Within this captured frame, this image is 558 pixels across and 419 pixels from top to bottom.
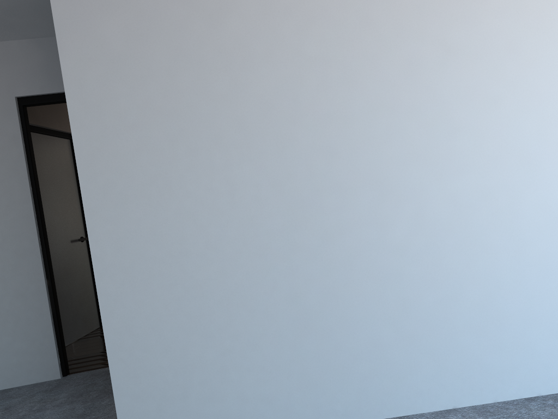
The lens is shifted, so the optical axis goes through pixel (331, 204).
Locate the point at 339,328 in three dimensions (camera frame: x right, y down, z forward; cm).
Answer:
(3, 57, 220)

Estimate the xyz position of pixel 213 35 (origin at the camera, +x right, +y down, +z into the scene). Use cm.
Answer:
(-53, -76, 216)

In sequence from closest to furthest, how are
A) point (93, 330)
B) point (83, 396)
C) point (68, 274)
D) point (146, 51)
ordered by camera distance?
point (146, 51) < point (83, 396) < point (68, 274) < point (93, 330)

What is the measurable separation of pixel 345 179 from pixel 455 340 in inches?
35.1

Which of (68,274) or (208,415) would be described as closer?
(208,415)

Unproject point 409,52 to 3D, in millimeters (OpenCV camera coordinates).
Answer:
(353, -687, 2170)

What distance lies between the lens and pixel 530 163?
7.16ft

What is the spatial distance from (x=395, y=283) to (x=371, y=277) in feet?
0.37

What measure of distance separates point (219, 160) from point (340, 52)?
0.74 m

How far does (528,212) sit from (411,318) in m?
0.72

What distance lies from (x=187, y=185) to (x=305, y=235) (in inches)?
23.0

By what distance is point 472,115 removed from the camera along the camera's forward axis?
218 centimetres

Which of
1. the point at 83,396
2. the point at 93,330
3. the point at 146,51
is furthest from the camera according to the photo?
the point at 93,330

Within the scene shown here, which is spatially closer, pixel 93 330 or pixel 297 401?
pixel 297 401

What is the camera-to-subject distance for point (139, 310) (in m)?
2.19

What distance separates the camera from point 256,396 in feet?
7.23

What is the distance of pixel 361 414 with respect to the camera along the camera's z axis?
2.21m

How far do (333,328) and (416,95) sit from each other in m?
1.13

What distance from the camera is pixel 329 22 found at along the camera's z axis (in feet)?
7.10

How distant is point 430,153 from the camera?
85.8 inches

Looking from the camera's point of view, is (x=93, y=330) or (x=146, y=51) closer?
(x=146, y=51)

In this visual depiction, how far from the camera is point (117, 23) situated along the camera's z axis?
7.09 ft

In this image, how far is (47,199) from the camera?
4.55 m
